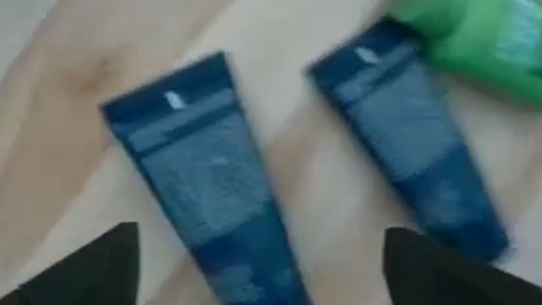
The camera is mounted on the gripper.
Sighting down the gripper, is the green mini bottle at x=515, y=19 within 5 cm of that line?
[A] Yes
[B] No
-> B
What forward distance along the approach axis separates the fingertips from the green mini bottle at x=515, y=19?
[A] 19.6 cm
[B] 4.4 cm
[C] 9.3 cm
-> C
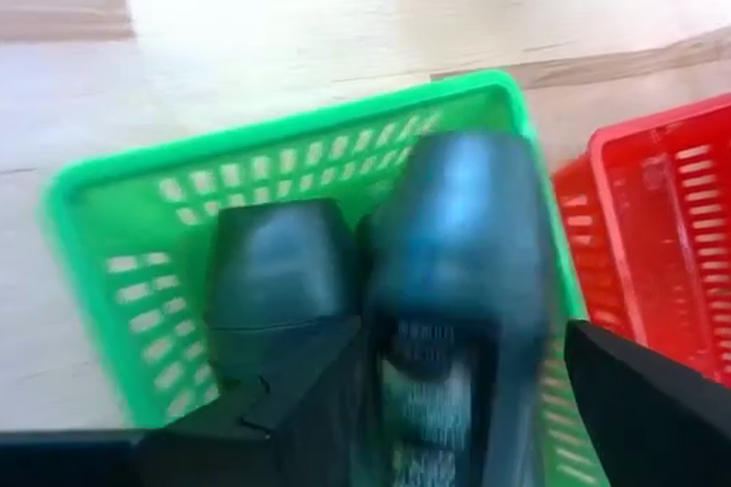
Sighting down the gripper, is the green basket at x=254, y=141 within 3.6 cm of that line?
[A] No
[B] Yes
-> A
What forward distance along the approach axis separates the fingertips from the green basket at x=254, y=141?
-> 0.8 cm
